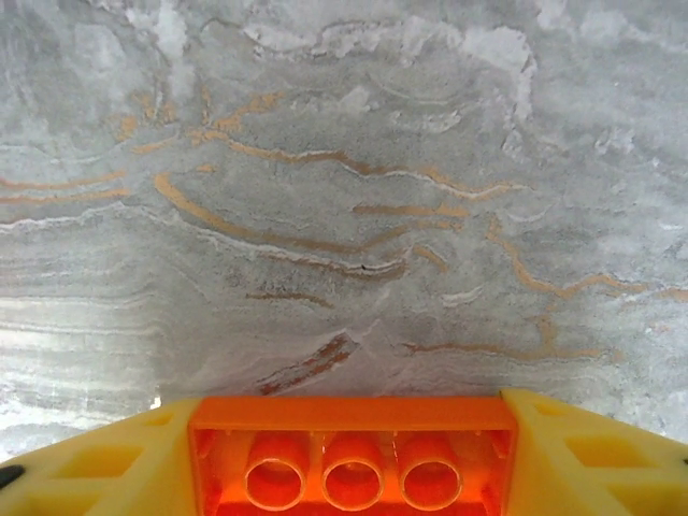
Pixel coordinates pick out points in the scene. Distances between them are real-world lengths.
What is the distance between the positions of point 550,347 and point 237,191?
75 mm

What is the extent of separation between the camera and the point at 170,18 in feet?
0.247

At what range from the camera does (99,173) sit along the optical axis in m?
0.082

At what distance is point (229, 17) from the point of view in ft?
0.247

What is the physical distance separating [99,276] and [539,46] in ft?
0.320

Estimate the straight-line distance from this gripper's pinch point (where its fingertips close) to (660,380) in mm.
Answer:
70

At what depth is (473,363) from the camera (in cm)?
9.2

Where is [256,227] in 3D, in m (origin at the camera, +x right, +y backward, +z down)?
(-0.018, -0.084, -0.006)

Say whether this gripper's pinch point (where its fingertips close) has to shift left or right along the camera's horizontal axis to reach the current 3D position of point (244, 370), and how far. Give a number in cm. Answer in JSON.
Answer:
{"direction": "left", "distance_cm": 2.3}

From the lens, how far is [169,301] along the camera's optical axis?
0.088m

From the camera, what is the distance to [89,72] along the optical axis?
0.253 ft

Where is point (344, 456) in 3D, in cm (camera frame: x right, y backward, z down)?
(0.0, -8.2, 3.9)

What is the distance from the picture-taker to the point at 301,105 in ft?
0.259

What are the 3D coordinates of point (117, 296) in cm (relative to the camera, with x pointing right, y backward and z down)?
(-4.8, -8.8, 0.8)

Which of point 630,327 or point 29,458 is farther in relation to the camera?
point 630,327

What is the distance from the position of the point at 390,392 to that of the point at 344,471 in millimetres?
19

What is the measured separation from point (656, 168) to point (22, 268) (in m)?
0.130

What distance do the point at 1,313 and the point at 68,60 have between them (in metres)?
0.054

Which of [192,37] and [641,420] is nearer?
[192,37]

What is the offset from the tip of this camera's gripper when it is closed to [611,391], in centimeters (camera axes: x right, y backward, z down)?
(5.9, -0.1, -0.5)

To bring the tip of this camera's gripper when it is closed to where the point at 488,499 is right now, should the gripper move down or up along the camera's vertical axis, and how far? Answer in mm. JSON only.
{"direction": "down", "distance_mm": 18}

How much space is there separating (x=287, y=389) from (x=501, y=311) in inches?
1.95

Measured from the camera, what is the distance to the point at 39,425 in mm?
95

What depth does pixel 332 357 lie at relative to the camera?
0.300 ft
